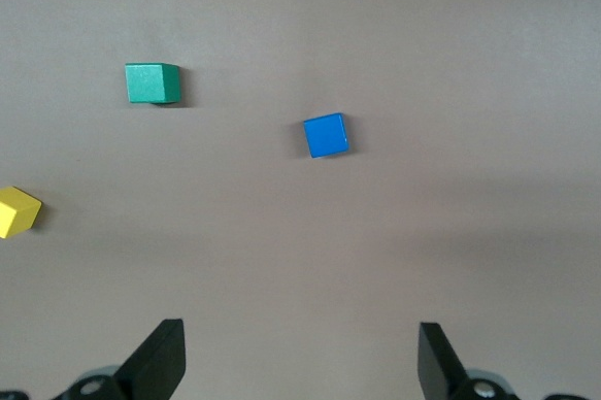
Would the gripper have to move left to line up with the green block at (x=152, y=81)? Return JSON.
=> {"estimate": true}
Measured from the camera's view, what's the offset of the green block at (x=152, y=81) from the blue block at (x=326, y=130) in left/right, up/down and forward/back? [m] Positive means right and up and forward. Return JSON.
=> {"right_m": -0.22, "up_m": 0.06, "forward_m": -0.01}
